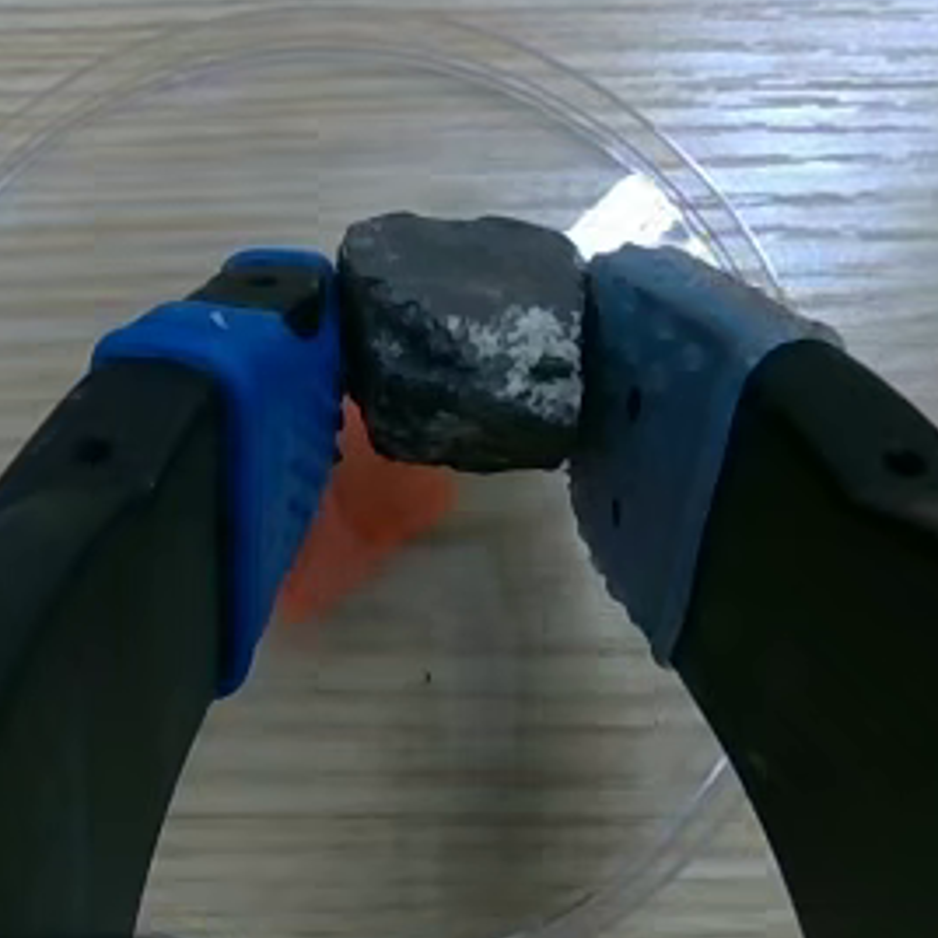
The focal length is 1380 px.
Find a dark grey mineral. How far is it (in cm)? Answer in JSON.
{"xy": [460, 341], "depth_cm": 12.6}
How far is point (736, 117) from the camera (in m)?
0.144
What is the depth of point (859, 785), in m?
0.097
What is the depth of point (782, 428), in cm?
10.5
